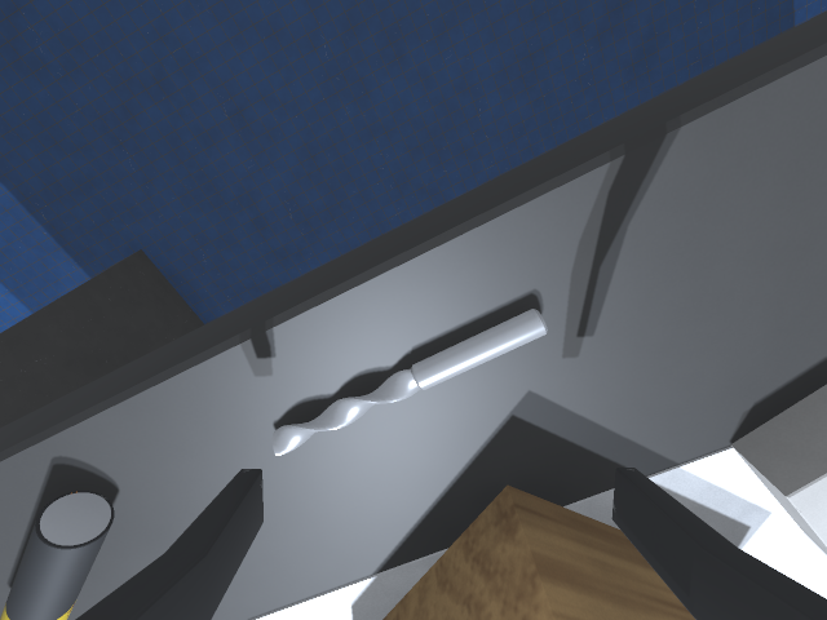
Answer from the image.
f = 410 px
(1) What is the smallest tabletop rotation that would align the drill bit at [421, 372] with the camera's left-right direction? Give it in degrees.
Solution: 27
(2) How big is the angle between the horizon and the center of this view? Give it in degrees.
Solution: 63
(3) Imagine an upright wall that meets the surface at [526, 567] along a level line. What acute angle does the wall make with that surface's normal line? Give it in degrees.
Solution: 90
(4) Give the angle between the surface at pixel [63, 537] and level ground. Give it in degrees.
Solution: 89
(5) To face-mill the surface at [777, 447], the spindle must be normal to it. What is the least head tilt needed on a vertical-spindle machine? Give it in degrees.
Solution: 90
